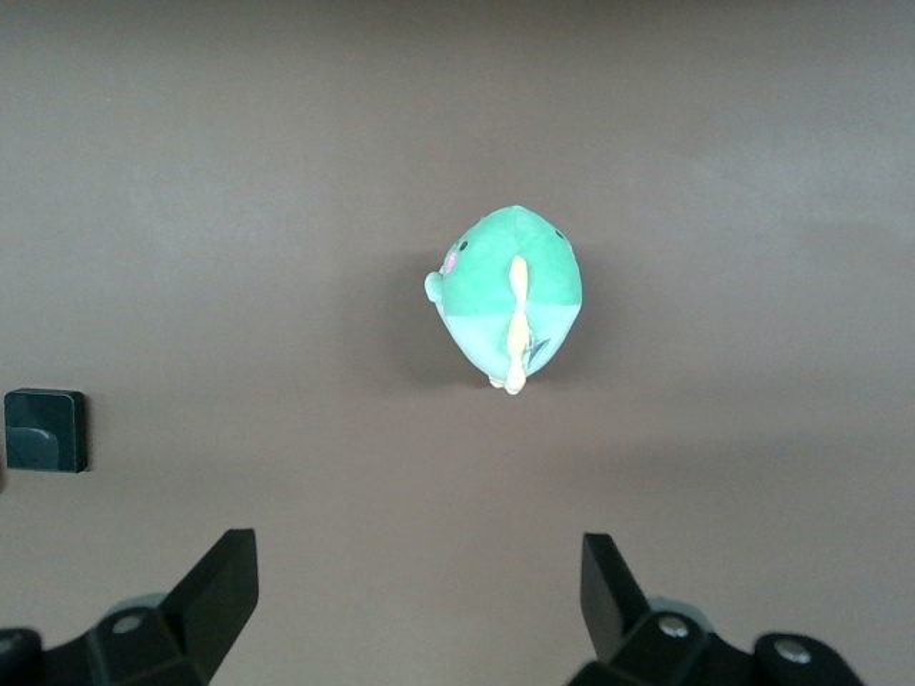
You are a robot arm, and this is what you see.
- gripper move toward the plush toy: right 4.2 cm, up 7.1 cm and forward 21.7 cm
